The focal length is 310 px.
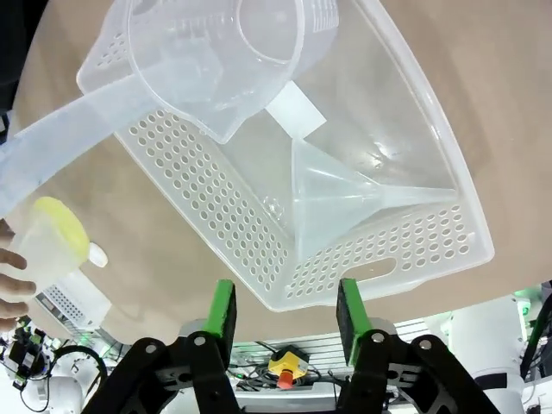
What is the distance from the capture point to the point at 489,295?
0.294m

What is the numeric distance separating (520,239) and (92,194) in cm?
55.9

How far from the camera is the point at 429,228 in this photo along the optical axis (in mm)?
246

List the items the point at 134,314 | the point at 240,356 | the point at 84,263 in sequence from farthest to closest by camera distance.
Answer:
the point at 240,356 → the point at 134,314 → the point at 84,263

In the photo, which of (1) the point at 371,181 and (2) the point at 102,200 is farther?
(2) the point at 102,200

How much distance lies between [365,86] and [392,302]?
0.832 ft

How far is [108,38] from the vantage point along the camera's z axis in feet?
0.606

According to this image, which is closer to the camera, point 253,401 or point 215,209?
point 215,209

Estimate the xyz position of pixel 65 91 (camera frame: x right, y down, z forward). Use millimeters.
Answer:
(-277, -156, 321)

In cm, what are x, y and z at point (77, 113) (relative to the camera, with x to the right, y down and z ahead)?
(-11.7, -5.7, 15.0)

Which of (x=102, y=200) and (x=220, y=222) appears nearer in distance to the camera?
(x=220, y=222)

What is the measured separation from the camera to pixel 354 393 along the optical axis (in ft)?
0.255

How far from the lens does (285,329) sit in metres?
0.462

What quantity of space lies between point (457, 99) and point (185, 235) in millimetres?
351

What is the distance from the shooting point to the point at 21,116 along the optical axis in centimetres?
38.3

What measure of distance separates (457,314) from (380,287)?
1.170 feet

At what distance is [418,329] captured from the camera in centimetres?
56.3

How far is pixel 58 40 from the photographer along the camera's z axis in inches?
10.90

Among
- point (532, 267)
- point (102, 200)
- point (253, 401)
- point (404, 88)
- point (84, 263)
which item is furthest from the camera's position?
point (253, 401)

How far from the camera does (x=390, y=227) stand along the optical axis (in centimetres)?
28.2

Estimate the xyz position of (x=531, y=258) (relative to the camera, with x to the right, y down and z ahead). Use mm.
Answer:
(266, 50, 248)

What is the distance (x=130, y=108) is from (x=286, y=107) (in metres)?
0.128

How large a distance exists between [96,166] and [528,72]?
1.626 ft
